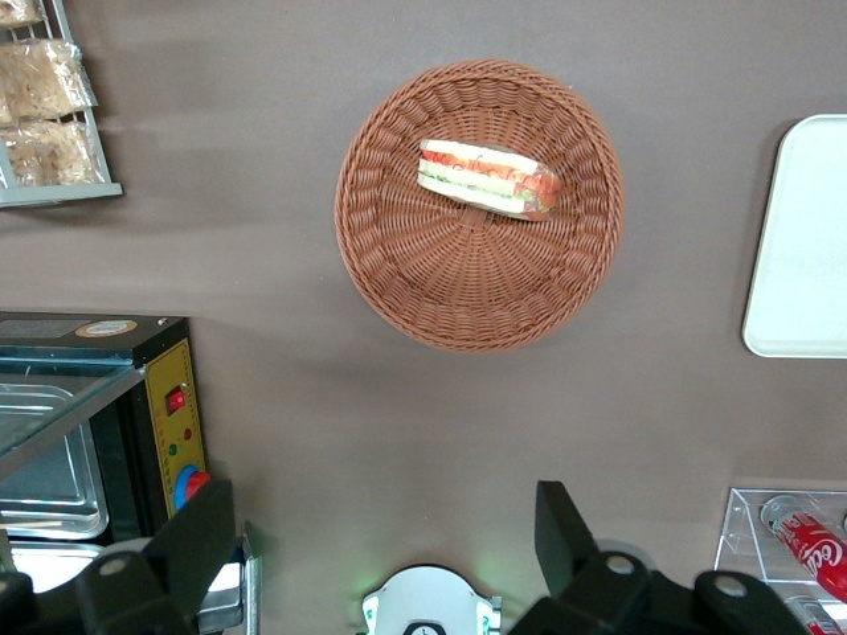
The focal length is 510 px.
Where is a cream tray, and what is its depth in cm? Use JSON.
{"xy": [806, 238], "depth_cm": 56.4}
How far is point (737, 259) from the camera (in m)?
0.577
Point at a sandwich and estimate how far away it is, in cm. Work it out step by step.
Pixel: (489, 179)
Endpoints: (478, 206), (494, 149)
Size in pixels = √((494 − 478)² + (206 − 149)²) = 59 px
True size ≈ 5.2 cm
Distance = focal length × true size / size in pixels = 510 × 5.2 / 59 = 44.9 cm
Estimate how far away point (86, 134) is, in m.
0.535
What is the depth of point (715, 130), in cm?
53.8
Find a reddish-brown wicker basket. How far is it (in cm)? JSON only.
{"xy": [477, 283], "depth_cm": 58.5}
